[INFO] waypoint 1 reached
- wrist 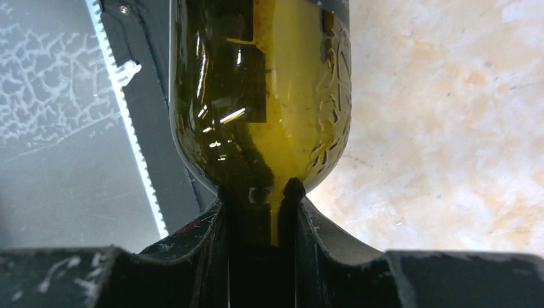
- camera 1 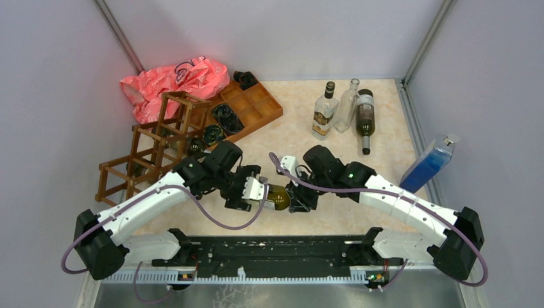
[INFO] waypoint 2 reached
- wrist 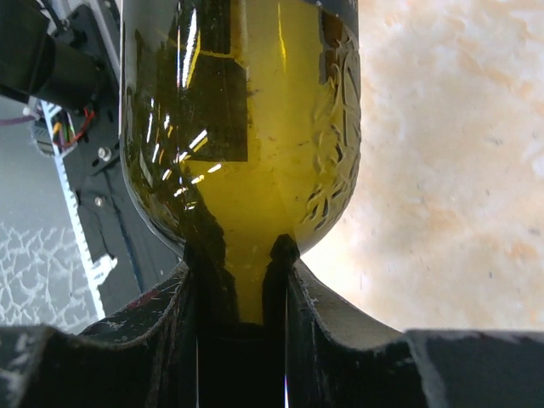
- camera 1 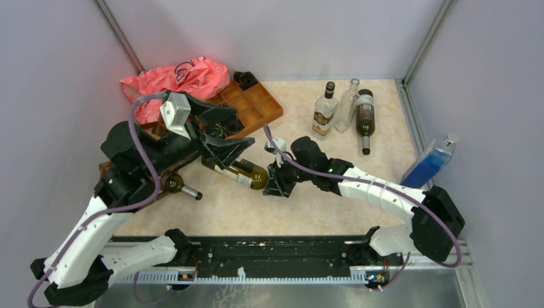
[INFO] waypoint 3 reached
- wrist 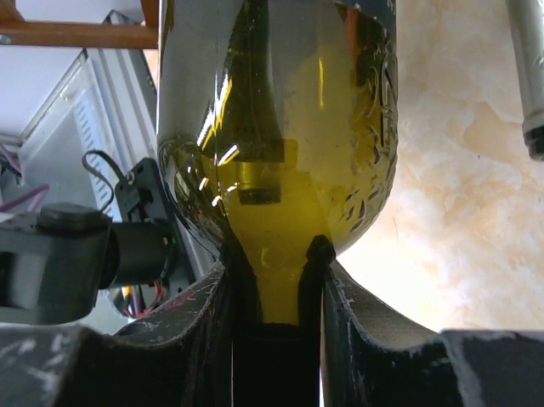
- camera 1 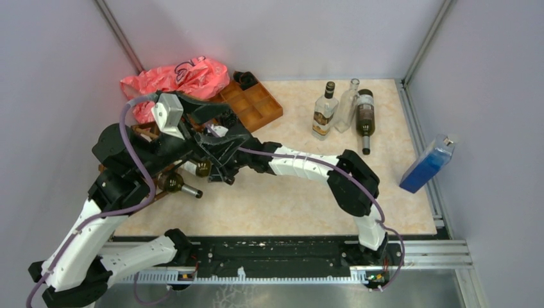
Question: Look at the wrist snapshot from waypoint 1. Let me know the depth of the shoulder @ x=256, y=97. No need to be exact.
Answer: 4 in

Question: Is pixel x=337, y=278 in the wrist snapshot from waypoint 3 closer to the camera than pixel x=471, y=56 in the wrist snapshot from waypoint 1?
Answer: yes

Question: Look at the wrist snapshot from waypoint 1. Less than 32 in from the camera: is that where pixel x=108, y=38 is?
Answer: yes

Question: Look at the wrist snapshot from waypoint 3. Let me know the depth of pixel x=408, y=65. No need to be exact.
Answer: 10 in

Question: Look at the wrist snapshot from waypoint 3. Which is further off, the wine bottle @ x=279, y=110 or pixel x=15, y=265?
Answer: pixel x=15, y=265

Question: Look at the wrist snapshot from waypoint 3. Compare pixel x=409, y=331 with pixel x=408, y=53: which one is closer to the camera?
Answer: pixel x=409, y=331

